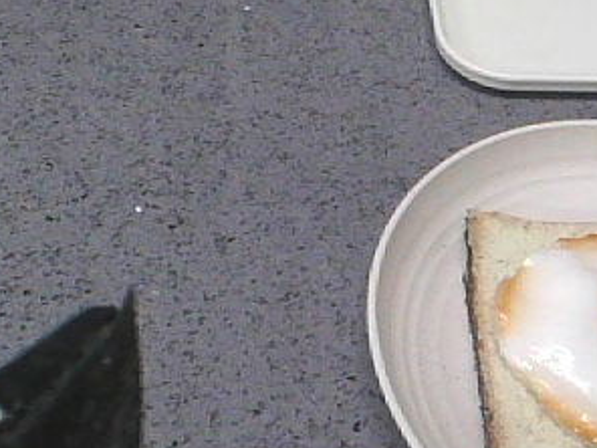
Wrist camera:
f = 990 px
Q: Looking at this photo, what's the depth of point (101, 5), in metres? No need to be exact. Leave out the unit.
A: 0.47
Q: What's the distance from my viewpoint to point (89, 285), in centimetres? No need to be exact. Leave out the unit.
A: 36
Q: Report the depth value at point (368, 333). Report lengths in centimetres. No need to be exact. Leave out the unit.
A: 32
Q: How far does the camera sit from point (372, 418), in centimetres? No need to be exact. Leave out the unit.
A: 33
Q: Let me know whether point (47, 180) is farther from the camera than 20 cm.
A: yes
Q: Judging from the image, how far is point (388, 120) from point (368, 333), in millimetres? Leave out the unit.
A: 133
